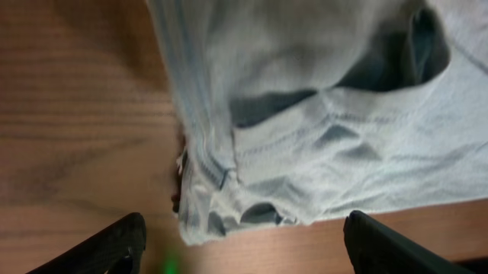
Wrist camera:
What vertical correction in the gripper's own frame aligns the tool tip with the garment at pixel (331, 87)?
Up by 34 millimetres
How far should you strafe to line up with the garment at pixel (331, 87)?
Right by 52 millimetres
